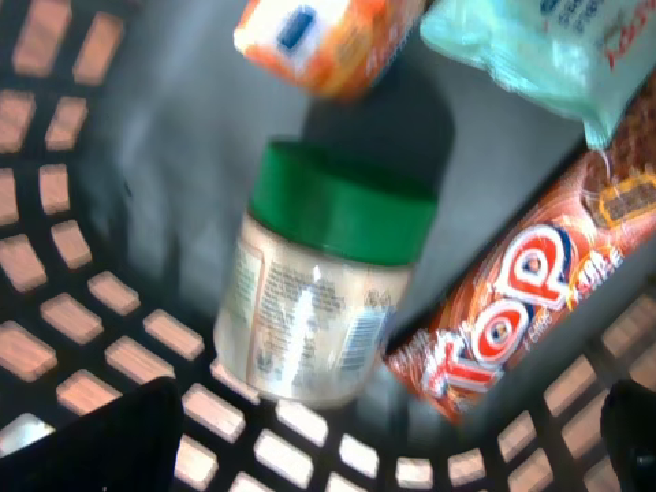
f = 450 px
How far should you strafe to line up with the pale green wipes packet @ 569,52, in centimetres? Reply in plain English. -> I'd say 6.3 cm right.
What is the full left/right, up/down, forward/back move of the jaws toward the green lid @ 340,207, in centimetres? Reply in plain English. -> Estimate: 1.3 cm left, 2.4 cm up and 5.5 cm forward.
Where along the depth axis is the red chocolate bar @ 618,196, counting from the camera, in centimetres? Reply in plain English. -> Approximately 17.1 cm.
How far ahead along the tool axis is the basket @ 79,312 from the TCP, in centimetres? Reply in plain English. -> 7.7 cm.
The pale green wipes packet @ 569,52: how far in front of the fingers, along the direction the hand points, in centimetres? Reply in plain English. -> About 9.6 cm.
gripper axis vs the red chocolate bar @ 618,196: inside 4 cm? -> nope
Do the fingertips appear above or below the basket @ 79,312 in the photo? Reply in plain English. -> The fingertips appear below the basket @ 79,312 in the photo.
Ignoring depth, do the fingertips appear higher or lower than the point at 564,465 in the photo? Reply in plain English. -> In the photo, the fingertips appear higher than the point at 564,465.
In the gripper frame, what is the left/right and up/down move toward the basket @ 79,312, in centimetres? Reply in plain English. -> To center the basket @ 79,312 on the tool axis, the gripper moves 12.4 cm left and 3.0 cm down.
